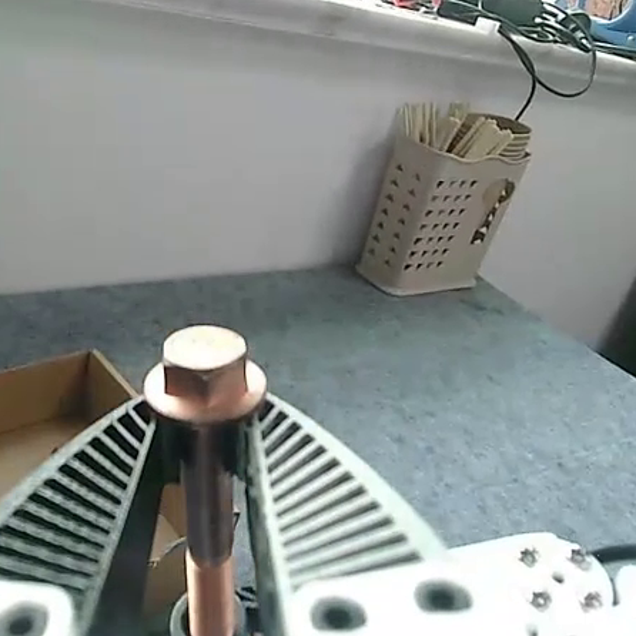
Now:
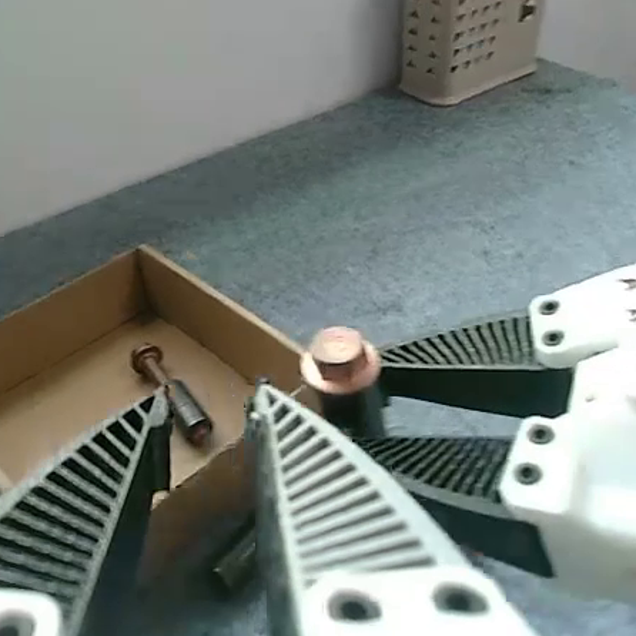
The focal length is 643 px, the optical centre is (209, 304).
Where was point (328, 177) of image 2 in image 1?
[277, 331]
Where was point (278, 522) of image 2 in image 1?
on the gripper
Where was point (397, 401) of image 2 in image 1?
hidden
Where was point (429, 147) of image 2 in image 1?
[371, 329]
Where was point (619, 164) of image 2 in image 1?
[530, 391]
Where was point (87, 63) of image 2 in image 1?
[88, 170]
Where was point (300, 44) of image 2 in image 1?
[279, 208]
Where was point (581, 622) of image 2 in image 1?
out of view
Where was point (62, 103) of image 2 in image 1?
[53, 198]
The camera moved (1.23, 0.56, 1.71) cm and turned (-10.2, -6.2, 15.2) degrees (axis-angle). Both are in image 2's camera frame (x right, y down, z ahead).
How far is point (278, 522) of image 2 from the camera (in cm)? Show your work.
Match in image 1: it moves with the camera, so can't triangulate
Depth by eye ~ 9.1 cm
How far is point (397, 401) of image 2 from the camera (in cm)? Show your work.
Match in image 1: hidden, so can't triangulate
Depth by eye ~ 35.3 cm
